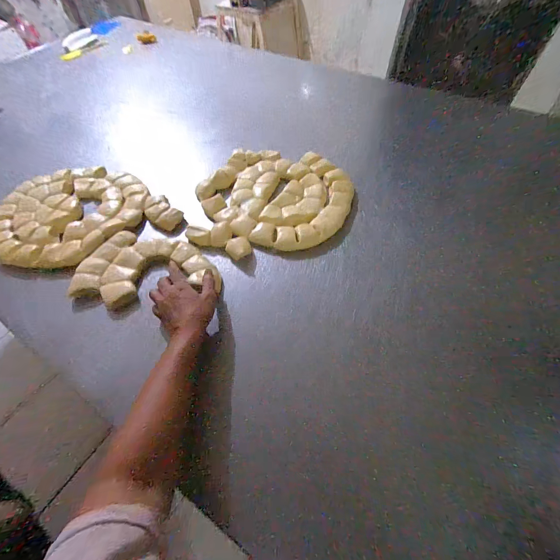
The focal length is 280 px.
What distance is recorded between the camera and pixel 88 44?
116.5 cm

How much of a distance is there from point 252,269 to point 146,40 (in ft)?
4.093

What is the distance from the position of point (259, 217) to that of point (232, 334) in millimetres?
258

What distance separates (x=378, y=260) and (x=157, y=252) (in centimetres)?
41.8

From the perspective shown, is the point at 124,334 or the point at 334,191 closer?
the point at 124,334

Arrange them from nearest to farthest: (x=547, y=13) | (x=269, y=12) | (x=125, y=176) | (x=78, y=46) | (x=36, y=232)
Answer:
(x=547, y=13) < (x=36, y=232) < (x=125, y=176) < (x=78, y=46) < (x=269, y=12)

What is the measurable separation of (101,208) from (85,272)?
0.189 meters

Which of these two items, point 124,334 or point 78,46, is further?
point 78,46

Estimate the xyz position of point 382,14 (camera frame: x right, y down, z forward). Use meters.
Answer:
(0.739, -1.913, 1.996)

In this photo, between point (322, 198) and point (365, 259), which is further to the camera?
point (322, 198)

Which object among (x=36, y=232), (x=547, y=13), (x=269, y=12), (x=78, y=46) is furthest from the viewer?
(x=269, y=12)

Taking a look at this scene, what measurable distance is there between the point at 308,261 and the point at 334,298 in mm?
89

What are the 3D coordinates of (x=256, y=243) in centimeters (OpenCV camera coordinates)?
(-4.7, -7.1, 55.0)

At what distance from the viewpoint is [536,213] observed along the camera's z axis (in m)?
0.459

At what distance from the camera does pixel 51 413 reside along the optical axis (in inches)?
14.81

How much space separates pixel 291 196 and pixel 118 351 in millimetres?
446

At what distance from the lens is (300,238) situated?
540 millimetres

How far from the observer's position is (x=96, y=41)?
3.877ft

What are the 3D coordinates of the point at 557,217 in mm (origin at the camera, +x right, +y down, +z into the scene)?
(427, -96, 427)

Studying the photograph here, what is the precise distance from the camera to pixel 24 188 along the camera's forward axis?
63.9 cm

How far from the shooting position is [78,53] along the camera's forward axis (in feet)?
3.653

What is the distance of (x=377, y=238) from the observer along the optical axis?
1.831ft

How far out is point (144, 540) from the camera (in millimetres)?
208
